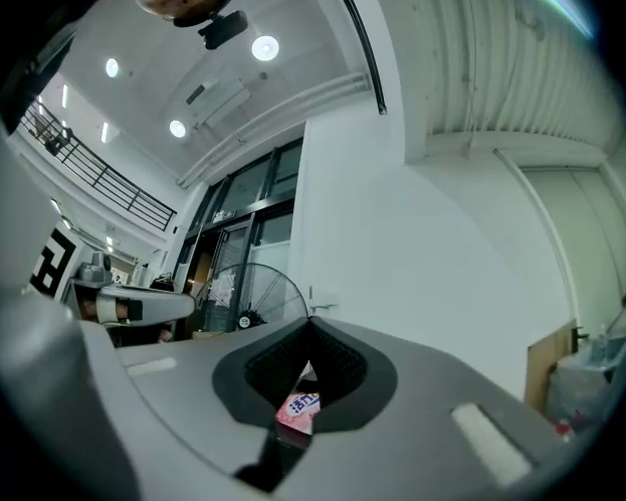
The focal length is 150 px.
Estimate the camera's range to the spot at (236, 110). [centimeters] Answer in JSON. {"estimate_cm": 258.6}
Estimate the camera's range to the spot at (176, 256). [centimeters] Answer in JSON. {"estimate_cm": 294.6}
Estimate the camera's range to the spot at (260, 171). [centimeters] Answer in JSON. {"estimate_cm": 295.9}
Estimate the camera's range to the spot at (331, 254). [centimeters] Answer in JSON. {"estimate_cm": 114.7}
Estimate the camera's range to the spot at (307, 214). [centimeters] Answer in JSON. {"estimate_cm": 139.7}
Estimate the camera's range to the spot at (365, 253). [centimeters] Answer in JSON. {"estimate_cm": 103.8}
